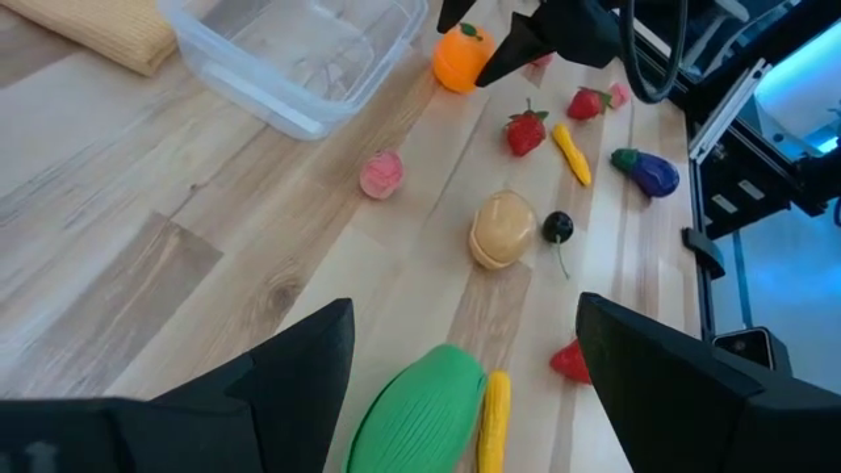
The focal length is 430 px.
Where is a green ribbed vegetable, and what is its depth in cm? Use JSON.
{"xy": [421, 407], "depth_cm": 19.1}
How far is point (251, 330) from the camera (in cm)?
21.0
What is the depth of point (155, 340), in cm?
18.9
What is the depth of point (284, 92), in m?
0.23
